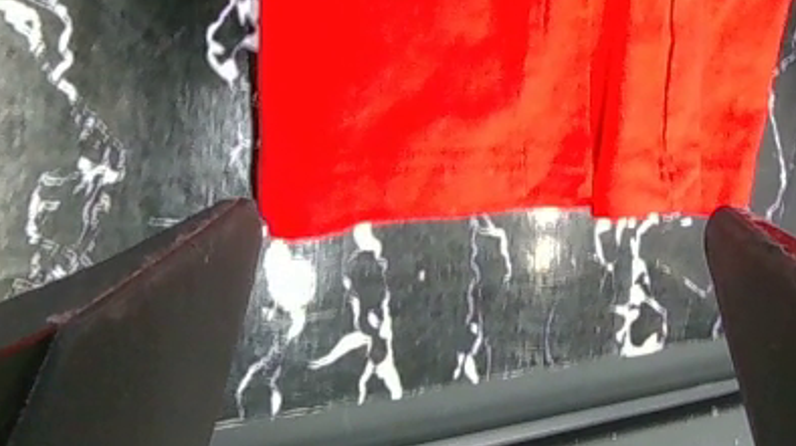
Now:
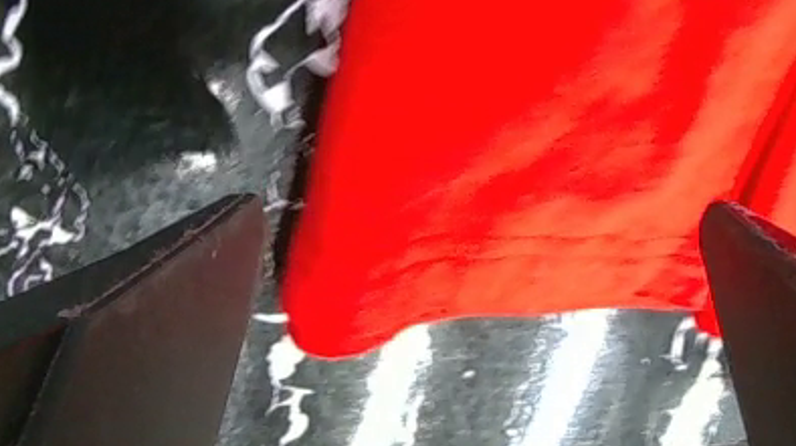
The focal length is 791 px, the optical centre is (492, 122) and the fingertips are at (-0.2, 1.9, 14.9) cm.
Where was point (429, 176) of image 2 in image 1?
[337, 108]
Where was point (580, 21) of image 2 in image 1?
out of view
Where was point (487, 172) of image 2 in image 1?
[384, 105]
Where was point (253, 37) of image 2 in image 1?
[206, 31]
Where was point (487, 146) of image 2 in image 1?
[376, 86]
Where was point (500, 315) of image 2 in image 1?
[427, 218]
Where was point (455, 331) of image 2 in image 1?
[399, 237]
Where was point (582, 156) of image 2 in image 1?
[451, 86]
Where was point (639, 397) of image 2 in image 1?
[581, 297]
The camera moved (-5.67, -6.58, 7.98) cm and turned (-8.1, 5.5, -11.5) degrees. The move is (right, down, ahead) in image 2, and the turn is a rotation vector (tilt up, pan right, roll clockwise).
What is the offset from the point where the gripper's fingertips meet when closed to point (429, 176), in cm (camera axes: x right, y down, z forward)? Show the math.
Match in image 1: (337, 108)
Lens distortion: small
Without the rotation = (337, 108) rotated by (8.1, -5.5, 11.5) degrees = (271, -46)
Parallax in y = -46 - 176 = -222 px
Pixels from centre = -46 - 122 = -168 px
Depth = (focal length * move down - pixels from centre * move ahead) / parallax = (791 * (-6.58) - (-168) * 7.98) / (-222) = (-5204.78 - (-1340.64)) / (-222) = -3864.14 / (-222) = 17.4 cm
Right of the camera = (x - centre x) * depth / focal length = (429 - 492) * 17.4 / 791 = -1.4 cm
Down from the camera = (y - centre y) * depth / focal length = (176 - 122) * 17.4 / 791 = 1.2 cm
From the fingertips = (right, down, depth) - fingertips = (-1.4, 1.2, 17.4) - (-0.2, 1.9, 14.9) = (-1.2, -0.7, 2.5) cm
Between the fingers? no
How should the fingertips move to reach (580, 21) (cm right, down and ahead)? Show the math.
Match in image 1: out of view, so can't triangulate
Depth by eye ~ 17.3 cm
Right of the camera = (x - centre x) * depth / focal length = (580 - 492) * 17.3 / 791 = 1.9 cm
Down from the camera = (y - centre y) * depth / focal length = (21 - 122) * 17.3 / 791 = -2.2 cm
From the fingertips = (right, down, depth) - fingertips = (1.9, -2.2, 17.3) - (-0.2, 1.9, 14.9) = (2.1, -4.1, 2.4) cm
Between the fingers? no
